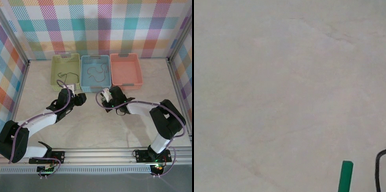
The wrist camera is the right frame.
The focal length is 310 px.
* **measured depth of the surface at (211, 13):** 7.6 in.
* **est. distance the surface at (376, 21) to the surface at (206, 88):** 3.9 in.
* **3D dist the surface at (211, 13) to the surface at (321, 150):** 4.2 in.
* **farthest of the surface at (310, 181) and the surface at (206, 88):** The surface at (206, 88).
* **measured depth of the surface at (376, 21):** 6.4 in.
